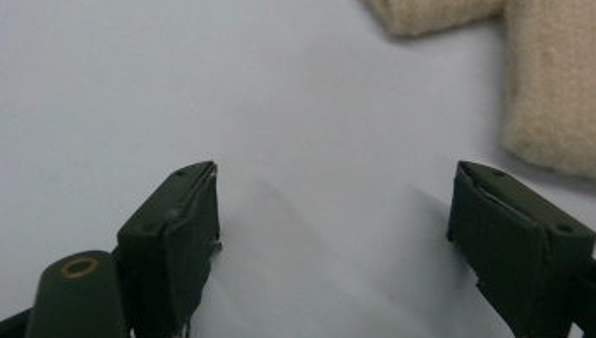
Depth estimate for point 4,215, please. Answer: 11.1 centimetres
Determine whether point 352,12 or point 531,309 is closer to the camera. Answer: point 531,309
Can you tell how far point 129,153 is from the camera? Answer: 12.1 centimetres
